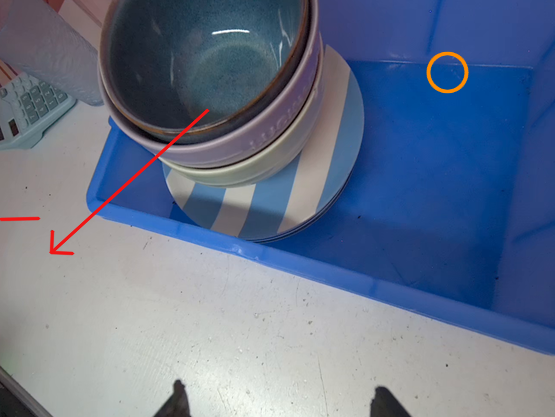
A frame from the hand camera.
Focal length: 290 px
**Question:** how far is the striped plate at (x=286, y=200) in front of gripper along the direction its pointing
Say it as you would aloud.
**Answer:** eighteen centimetres

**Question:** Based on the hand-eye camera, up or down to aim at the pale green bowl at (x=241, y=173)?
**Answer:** up

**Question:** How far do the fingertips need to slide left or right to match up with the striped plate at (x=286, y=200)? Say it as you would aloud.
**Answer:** right by one centimetre

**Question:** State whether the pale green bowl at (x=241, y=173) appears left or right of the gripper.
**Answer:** left

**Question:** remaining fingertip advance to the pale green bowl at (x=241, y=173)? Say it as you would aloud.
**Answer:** fourteen centimetres

